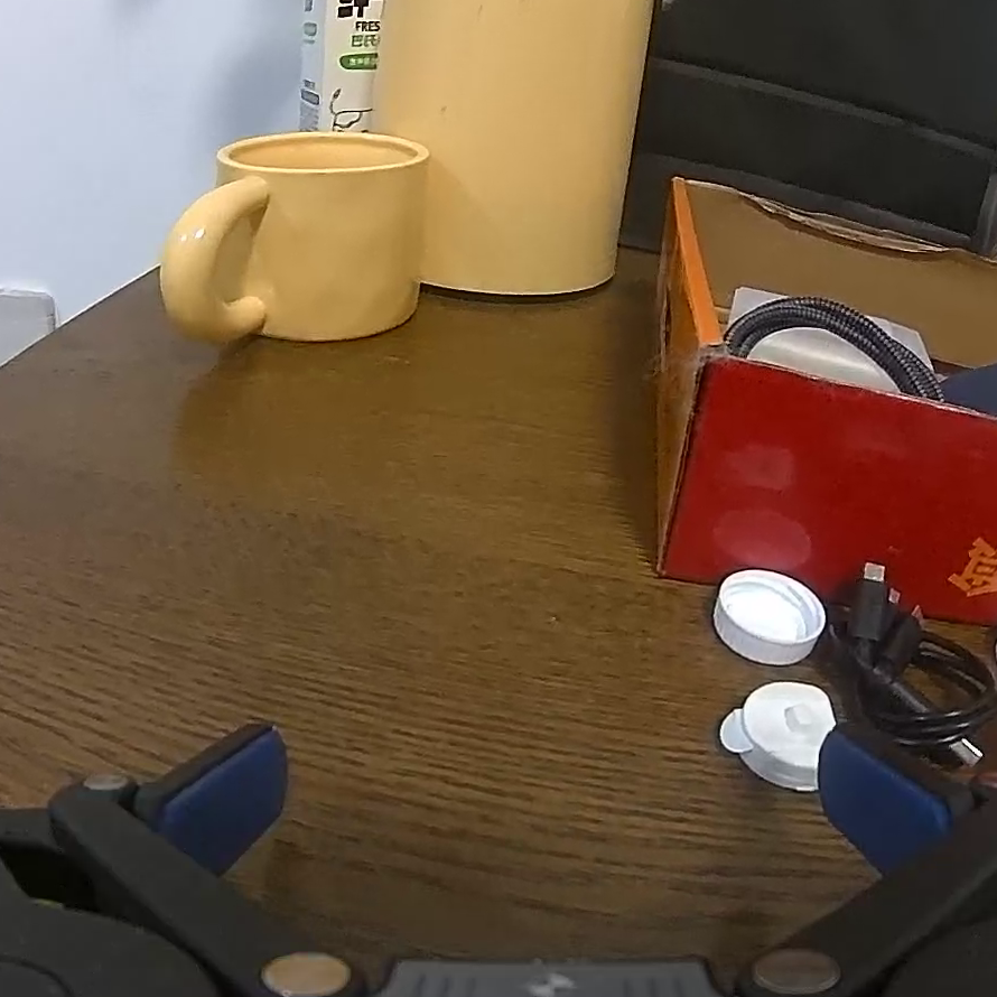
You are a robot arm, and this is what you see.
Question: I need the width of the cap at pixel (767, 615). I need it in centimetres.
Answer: about 3.0 centimetres

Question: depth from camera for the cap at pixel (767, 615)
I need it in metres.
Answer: about 0.214 metres

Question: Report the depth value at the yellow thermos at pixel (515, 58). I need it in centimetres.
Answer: about 33.9 centimetres

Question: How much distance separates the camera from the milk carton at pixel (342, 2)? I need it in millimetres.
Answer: about 400 millimetres

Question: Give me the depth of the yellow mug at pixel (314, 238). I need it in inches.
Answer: about 12.3 inches

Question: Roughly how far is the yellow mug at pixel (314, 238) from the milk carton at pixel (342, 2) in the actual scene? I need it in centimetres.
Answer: about 20.5 centimetres

